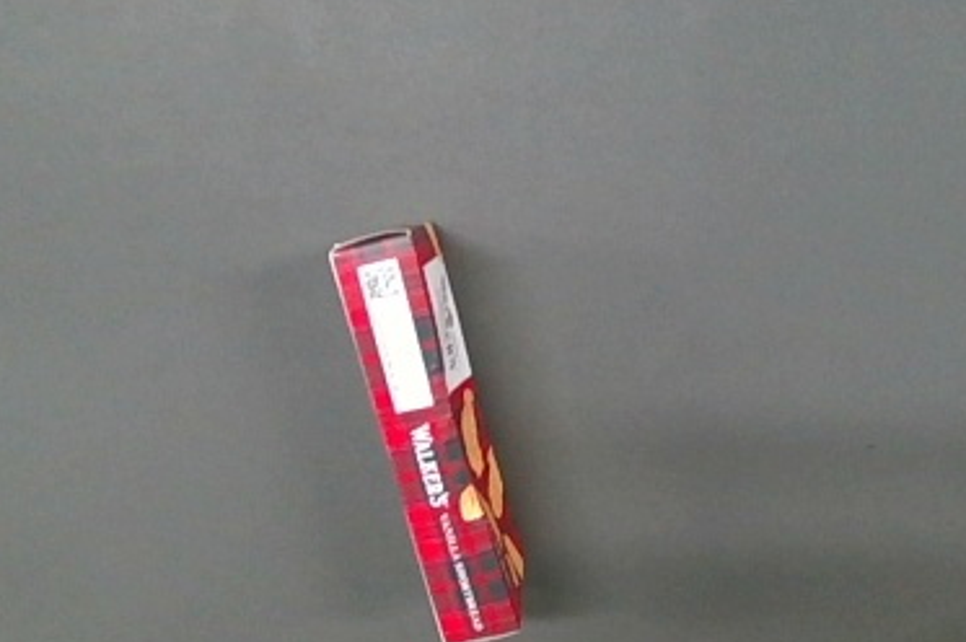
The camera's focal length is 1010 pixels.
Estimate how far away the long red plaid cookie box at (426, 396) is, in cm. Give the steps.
Physical span: about 21.3 cm
Opposite edges: (379, 235), (497, 634)
Span in pixels = sqrt((497 - 379)^2 + (634 - 235)^2) = 416 px
Distance = focal length * physical span / span in pixels = 1010 * 21.3 / 416 = 51.7 cm
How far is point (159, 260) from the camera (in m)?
0.586
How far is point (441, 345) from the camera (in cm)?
50.3
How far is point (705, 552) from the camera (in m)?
0.605
